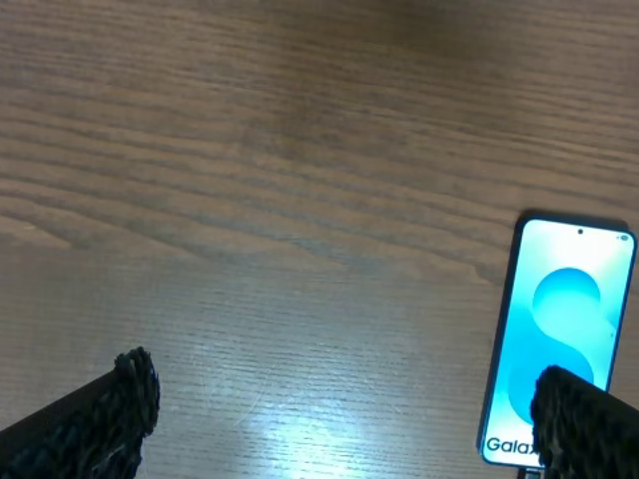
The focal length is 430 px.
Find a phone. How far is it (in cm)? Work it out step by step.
Position in the image: (571, 264)
Edge pixels: (497, 331), (615, 353)
Size in pixels = sqrt((615 - 497)**2 + (353 - 331)**2) = 120 px
Actual size ~ 7.6 cm
Distance from the camera = focal length * actual size / size in pixels = 430 * 7.6 / 120 = 27.2 cm
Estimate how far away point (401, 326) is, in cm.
26.5
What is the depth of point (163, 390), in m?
0.26
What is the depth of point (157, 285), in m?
0.25
